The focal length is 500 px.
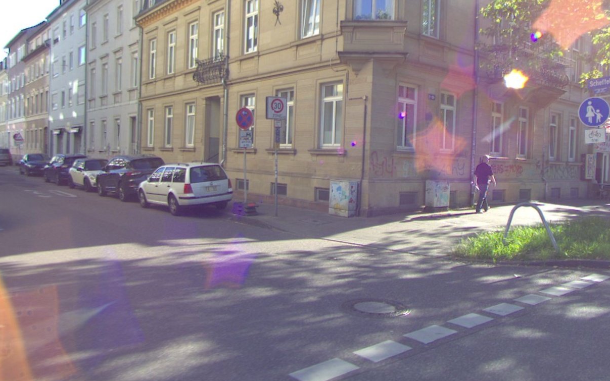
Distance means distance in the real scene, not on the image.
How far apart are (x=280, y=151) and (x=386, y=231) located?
6.60 meters

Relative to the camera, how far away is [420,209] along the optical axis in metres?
15.0

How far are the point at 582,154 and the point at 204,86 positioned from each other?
17.3 meters

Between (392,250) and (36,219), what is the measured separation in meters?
8.60

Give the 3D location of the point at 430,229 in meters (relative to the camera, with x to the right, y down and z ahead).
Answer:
(2.89, 0.86, 11.66)

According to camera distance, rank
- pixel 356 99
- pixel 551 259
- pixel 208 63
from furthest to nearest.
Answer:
pixel 208 63
pixel 356 99
pixel 551 259

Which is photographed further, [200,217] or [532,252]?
[200,217]

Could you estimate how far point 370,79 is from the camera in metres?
13.7

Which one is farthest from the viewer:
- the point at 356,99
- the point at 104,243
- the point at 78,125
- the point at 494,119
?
the point at 78,125

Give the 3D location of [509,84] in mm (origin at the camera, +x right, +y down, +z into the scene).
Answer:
(6845, -3437, 16784)

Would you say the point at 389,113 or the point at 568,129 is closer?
the point at 389,113

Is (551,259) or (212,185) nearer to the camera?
(551,259)

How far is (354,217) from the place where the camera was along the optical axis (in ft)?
44.2

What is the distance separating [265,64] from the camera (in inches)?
695

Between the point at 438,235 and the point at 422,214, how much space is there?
9.86 ft

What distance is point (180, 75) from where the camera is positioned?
75.7 ft

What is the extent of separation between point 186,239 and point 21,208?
7749mm

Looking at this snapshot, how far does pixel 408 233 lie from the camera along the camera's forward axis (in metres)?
11.0

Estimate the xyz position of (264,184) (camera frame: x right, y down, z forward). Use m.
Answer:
(-1.44, -0.19, 17.59)

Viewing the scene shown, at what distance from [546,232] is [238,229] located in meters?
6.47

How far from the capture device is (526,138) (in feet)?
65.4

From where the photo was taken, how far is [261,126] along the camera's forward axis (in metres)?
17.9

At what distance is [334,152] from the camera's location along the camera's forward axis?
1481 centimetres
